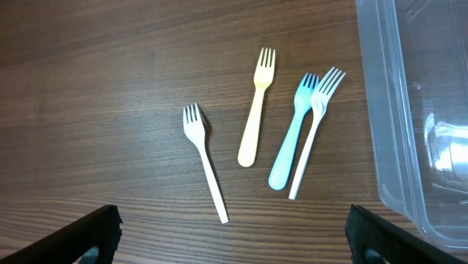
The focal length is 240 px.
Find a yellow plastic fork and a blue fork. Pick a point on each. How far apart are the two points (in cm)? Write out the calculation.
Yellow plastic fork: at (265, 65), depth ≈ 32.6 cm
Blue fork: at (283, 162), depth ≈ 30.3 cm
Difference in the image plane ≈ 13.1 cm
Depth difference = 32.6 − 30.3 = 2.3 cm
Total distance = √(difference in the image plane² + depth difference²) = √(13.1² + 2.3²) = 13.3 cm
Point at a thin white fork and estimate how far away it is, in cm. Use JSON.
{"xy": [324, 91], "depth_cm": 30.2}
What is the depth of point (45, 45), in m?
0.409
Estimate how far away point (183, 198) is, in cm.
32.7
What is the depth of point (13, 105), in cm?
40.4
